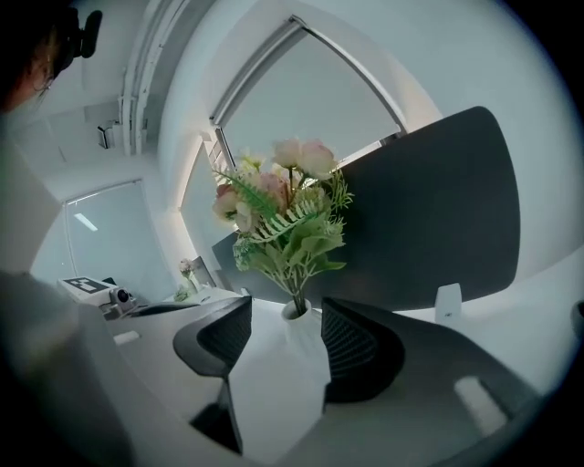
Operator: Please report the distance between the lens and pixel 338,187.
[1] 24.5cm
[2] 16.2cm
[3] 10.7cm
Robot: 2
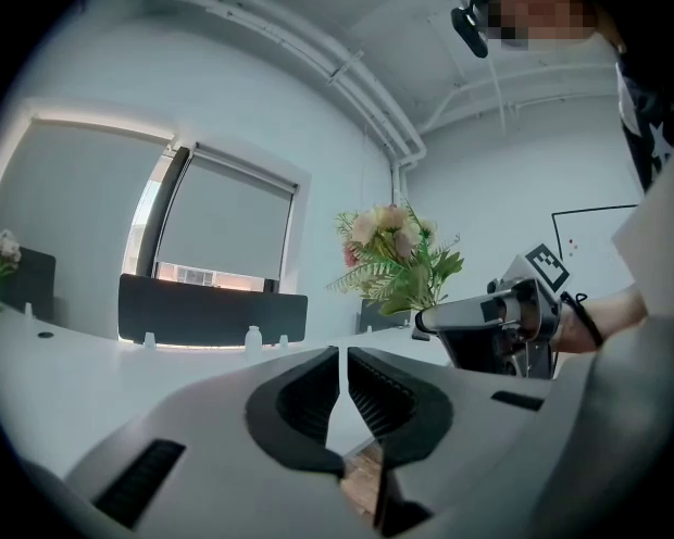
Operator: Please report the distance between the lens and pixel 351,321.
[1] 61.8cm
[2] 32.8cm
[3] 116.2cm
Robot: 3
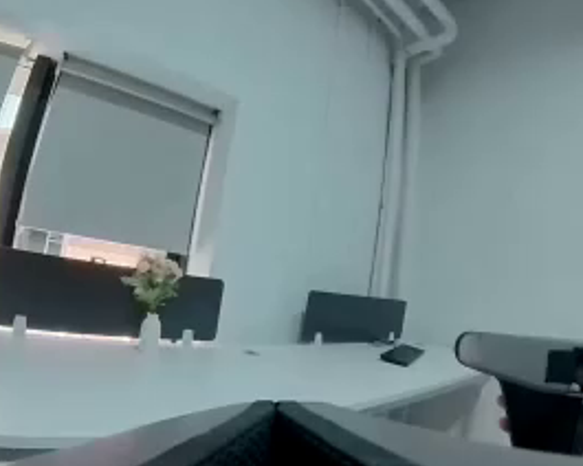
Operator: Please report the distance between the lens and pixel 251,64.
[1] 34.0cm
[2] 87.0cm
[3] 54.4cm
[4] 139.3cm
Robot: 4
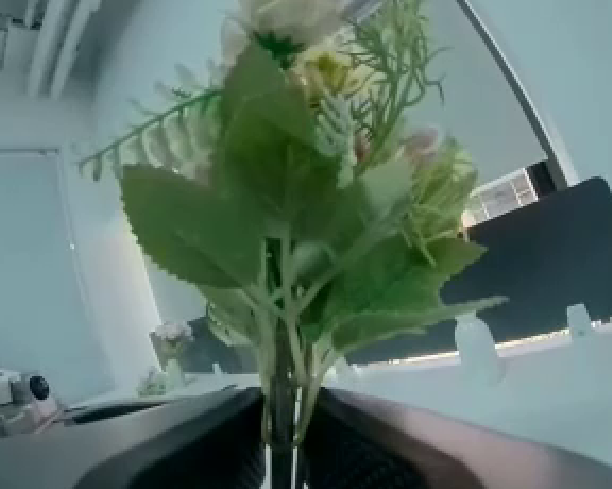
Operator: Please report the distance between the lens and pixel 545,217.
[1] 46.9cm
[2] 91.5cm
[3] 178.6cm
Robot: 1
